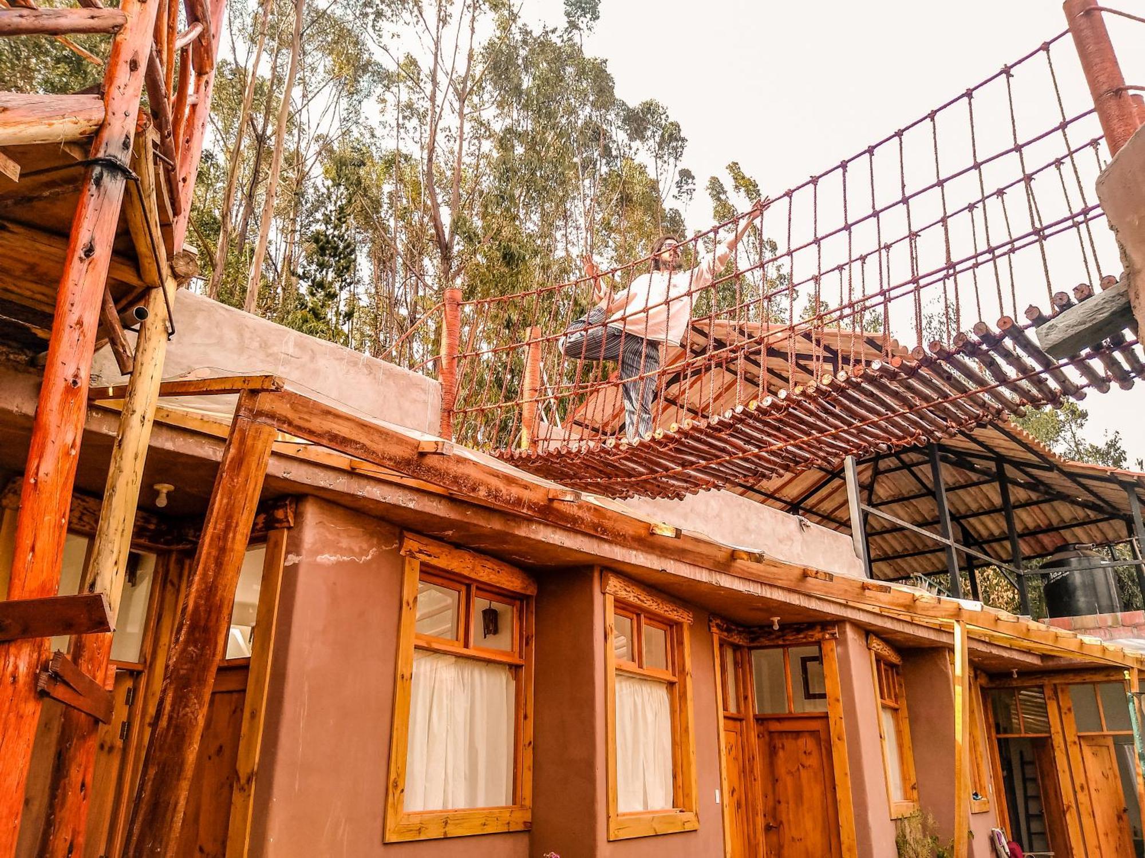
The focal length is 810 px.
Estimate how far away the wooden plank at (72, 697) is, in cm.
270.3
